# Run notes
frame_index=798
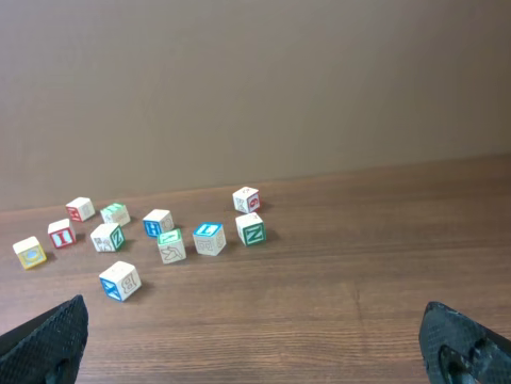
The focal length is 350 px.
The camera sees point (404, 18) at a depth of 51.4 centimeters.
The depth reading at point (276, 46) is 53.9 centimeters.
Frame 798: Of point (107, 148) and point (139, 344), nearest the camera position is point (139, 344).
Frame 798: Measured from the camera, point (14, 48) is 55.4 centimeters away.
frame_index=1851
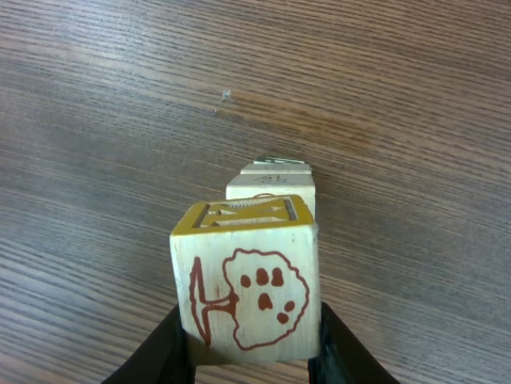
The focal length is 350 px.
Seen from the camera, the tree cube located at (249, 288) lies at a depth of 7.4 centimeters.
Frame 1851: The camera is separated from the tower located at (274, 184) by 12.2 centimeters.
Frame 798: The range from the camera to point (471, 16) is 50.9 centimeters.
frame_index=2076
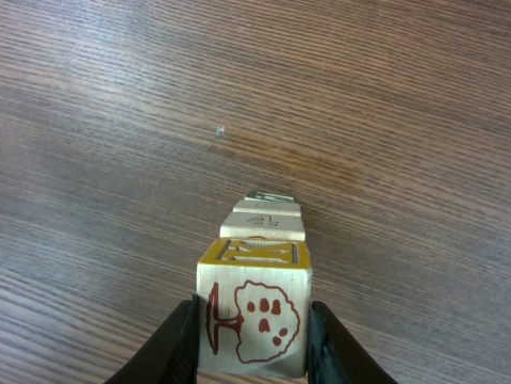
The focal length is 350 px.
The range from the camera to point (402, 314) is 21.4 centimeters.
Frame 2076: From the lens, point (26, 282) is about 23.4 centimeters away.
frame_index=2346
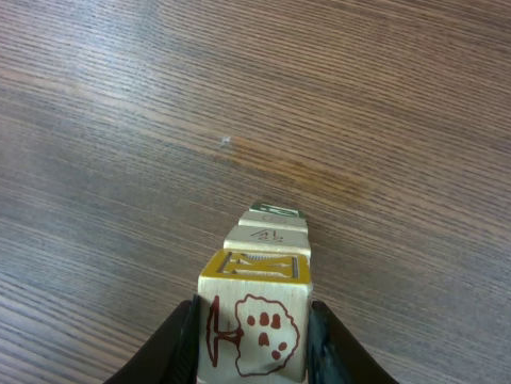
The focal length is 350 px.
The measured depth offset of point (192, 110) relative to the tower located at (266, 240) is 8.1 centimeters.
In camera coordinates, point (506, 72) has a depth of 18.9 centimeters.
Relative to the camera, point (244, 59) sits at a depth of 20.2 centimeters.
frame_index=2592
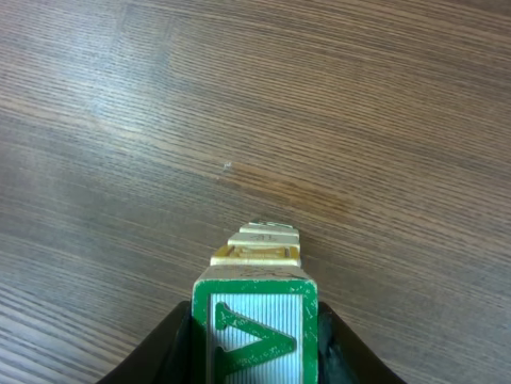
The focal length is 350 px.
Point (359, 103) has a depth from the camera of 22.9 centimeters.
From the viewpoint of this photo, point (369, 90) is 22.9 centimeters away.
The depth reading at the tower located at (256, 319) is 8.2 centimeters.
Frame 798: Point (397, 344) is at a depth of 29.1 centimeters.
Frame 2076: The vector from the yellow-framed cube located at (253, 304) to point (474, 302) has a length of 18.3 centimeters.
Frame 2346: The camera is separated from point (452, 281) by 20.4 centimeters.
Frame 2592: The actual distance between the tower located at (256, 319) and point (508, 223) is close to 21.3 centimeters.
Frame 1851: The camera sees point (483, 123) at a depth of 18.7 centimeters.
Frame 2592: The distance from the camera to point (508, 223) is 22.0 centimeters.
